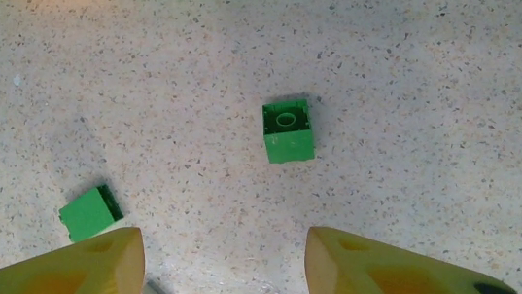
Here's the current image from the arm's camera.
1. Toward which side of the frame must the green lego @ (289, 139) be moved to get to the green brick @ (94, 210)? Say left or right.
Left
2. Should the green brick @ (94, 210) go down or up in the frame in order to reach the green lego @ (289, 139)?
Up
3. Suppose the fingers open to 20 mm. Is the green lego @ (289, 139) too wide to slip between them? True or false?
True
